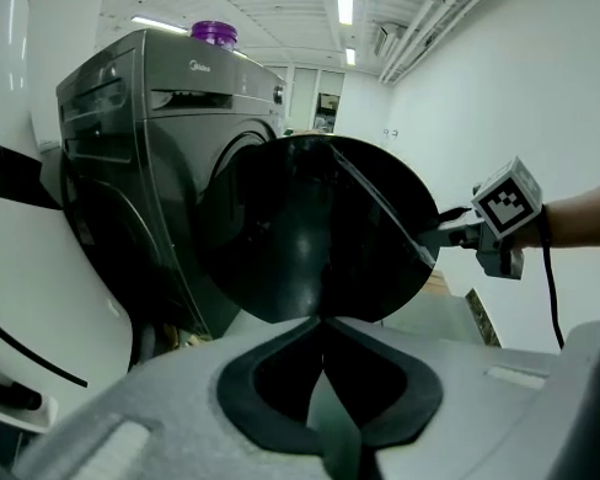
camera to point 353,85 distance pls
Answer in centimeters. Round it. 401
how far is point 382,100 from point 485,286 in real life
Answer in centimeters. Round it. 528
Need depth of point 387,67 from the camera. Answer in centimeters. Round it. 283
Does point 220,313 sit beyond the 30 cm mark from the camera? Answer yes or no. yes
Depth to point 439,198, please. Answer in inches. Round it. 56
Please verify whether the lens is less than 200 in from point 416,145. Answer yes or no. yes
